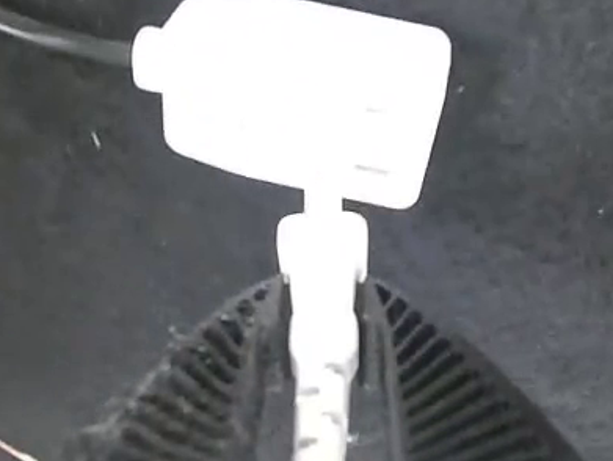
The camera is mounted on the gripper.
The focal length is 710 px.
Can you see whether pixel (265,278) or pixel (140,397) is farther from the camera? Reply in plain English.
Between pixel (265,278) and pixel (140,397), the greater distance from the camera belongs to pixel (265,278).
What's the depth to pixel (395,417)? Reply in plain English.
The distance from the camera to pixel (395,417) comes out to 9.6 centimeters.
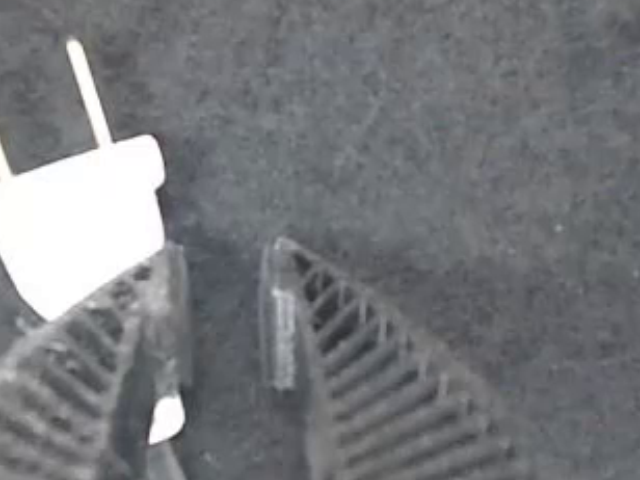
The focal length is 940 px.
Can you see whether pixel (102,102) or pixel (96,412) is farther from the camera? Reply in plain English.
Between pixel (102,102) and pixel (96,412), the greater distance from the camera belongs to pixel (102,102).
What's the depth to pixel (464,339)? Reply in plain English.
The distance from the camera to pixel (464,339) comes out to 13.3 centimeters.
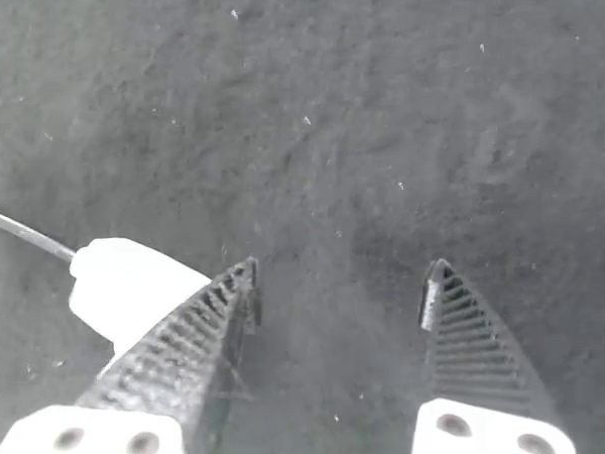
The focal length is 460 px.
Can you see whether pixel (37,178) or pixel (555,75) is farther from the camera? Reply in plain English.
Between pixel (37,178) and pixel (555,75), the greater distance from the camera belongs to pixel (37,178).
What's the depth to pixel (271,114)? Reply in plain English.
The distance from the camera to pixel (271,114) comes out to 15.6 centimeters.
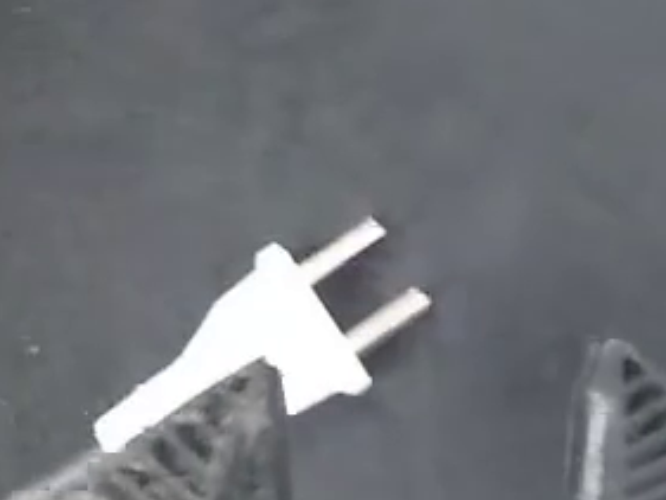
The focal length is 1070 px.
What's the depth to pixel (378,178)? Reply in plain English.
The distance from the camera to pixel (378,178) comes out to 17.1 centimeters.
